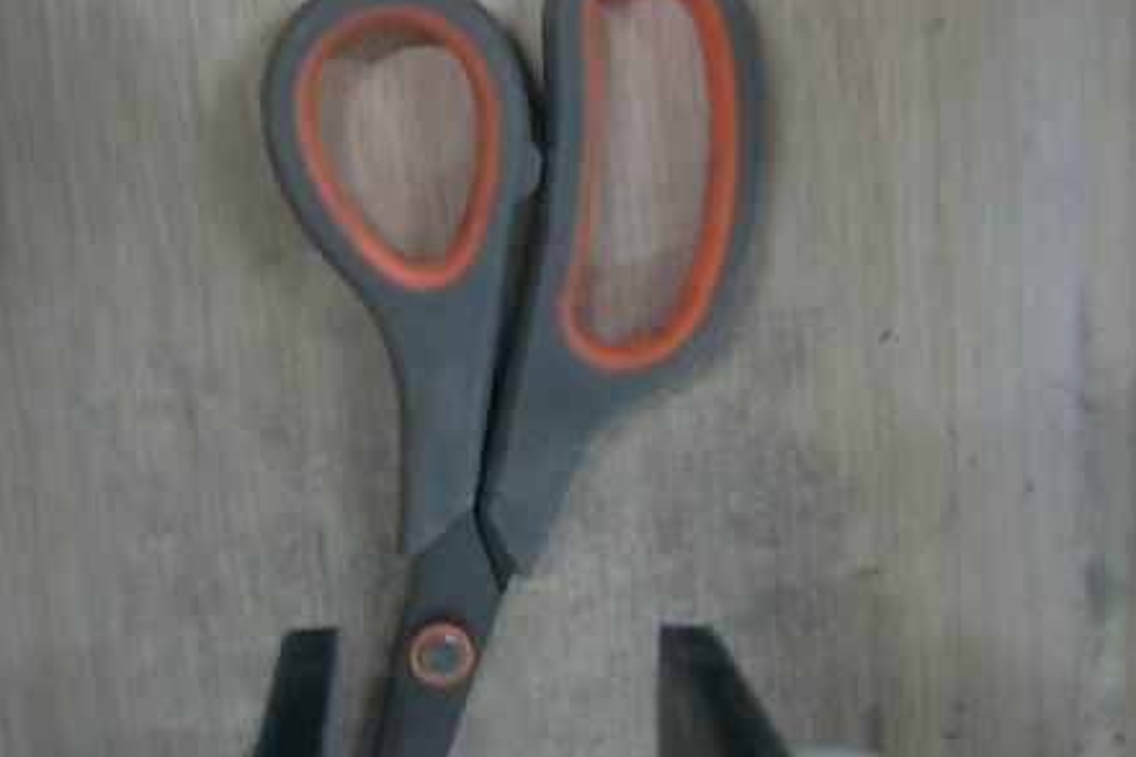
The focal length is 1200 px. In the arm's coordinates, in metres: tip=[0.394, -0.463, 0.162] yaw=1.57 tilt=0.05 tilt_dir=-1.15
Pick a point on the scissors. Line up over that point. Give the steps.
Scissors: pixel (467, 395)
Where the gripper would land: (495, 580)
Gap right in the picture ≈ -0.004 m
Gap up in the picture ≈ 0.032 m
Picture right, in the arm's axes = (cos(yaw), sin(yaw)) = (cos(1.57), sin(1.57)) = (0.001, 1.000)
Picture up, in the arm's axes = (-sin(yaw), cos(yaw)) = (-1.000, 0.001)
Move = gap right × picture right + gap up × picture up = -0.004 × (0.001, 1.000) + 0.032 × (-1.000, 0.001) = (-0.032, -0.004) m
Goal = tip + move = (0.394, -0.463) + (-0.032, -0.004) = (0.362, -0.467) m
Length of the move = √((-0.032)² + (-0.004)²) = 0.032 m
Lined up before moving (within 0.02 m)? 0.032 ≥ 0.02, so no
